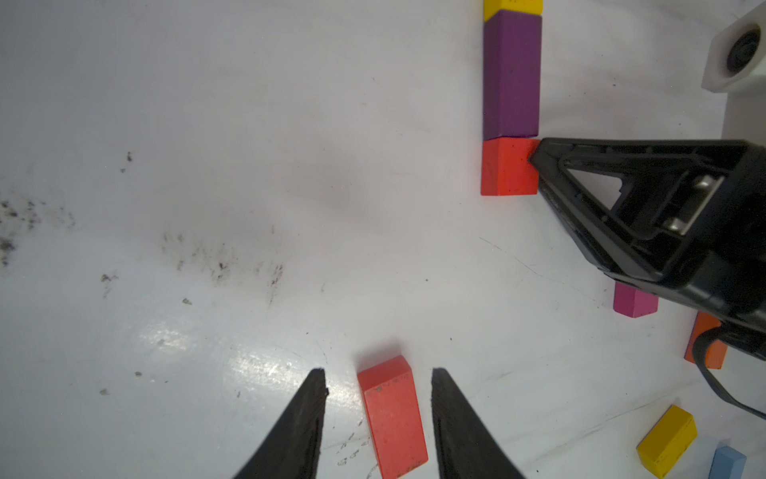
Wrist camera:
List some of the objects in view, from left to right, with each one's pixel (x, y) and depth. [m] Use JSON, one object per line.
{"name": "red block", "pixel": [389, 396], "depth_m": 0.146}
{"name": "purple block", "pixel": [512, 53], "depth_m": 0.142}
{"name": "yellow block", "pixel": [663, 446], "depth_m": 0.247}

